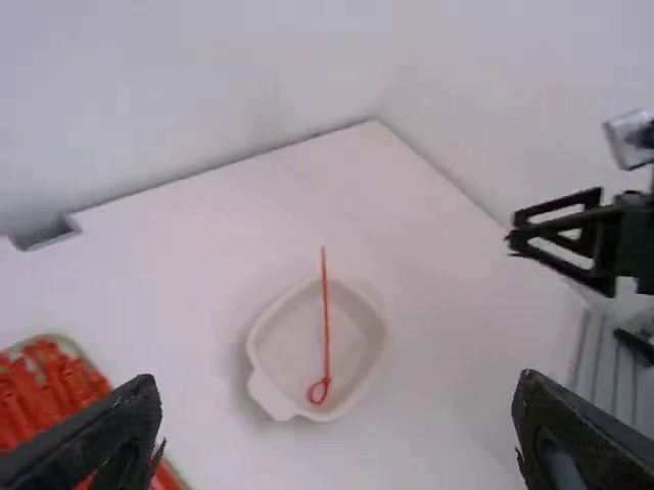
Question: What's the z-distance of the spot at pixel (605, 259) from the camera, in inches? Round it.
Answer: 11in

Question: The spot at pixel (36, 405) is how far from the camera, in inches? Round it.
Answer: 13in

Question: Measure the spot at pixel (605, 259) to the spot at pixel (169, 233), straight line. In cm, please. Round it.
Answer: 48cm

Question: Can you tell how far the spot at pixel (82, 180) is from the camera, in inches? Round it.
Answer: 19in

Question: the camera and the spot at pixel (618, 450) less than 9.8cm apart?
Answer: Yes

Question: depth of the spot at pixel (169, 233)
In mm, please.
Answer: 530mm

